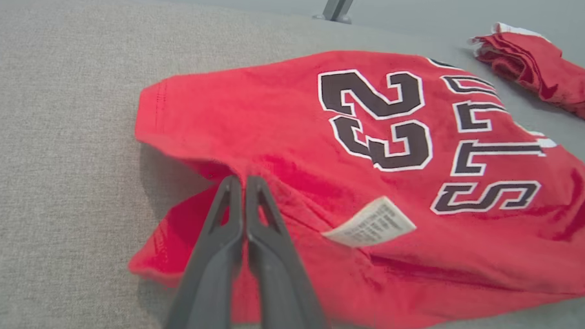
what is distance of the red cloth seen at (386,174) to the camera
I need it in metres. About 0.234 metres
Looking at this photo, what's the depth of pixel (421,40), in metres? About 0.479 metres
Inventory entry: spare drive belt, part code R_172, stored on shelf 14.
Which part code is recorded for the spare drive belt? The recorded part code is R_172.
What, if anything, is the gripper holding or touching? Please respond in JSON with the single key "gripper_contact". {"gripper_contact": "red fabric garment"}
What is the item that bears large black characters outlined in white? It is a sports jersey.
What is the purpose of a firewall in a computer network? A firewall monitors network traffic and permits or blocks it according to security rules.
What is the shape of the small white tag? Roughly rectangular
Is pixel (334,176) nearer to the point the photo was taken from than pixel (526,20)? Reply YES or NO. YES
